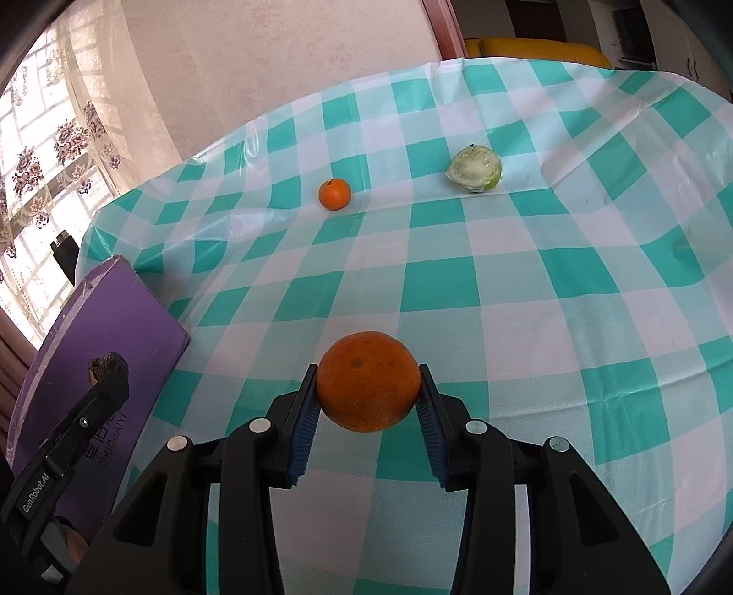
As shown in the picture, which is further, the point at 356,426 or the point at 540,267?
the point at 540,267

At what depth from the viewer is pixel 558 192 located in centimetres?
24.5

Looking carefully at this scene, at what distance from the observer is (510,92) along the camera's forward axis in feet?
0.901

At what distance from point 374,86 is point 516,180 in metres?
0.255

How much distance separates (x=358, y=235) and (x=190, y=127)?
0.863 m

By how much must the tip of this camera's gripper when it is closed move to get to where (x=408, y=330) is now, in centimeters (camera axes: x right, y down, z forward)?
(2.6, -1.9, 5.8)

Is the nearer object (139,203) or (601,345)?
(601,345)

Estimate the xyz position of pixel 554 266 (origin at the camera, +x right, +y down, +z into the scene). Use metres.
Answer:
(0.144, -0.029, 0.183)

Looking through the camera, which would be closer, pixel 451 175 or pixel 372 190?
pixel 451 175

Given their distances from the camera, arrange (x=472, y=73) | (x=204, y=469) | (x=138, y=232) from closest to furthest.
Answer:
(x=204, y=469) < (x=472, y=73) < (x=138, y=232)

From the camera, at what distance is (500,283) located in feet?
0.621

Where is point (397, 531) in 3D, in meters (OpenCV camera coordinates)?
(0.014, 0.108, 0.101)

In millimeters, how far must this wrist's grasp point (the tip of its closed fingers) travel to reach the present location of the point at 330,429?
49

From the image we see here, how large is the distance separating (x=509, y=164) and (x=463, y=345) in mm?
255

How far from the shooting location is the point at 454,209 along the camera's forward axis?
0.916 feet

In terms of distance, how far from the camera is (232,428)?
16.9cm

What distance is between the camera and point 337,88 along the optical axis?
13.83 inches

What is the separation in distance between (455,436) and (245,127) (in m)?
0.572

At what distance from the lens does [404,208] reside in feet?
1.016

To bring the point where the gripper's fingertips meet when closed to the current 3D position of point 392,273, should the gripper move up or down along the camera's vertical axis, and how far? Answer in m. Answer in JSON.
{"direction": "up", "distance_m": 0.062}

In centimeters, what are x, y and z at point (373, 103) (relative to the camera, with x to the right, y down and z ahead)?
(0.7, -29.9, 34.4)

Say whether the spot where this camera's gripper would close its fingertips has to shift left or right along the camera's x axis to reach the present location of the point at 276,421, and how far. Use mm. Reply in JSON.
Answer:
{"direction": "left", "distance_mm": 30}

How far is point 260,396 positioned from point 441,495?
0.137m

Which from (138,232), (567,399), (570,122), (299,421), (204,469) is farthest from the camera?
(138,232)

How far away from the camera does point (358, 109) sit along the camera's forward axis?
0.351 m

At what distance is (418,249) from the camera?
9.75 inches

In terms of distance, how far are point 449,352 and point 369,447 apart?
0.241 ft
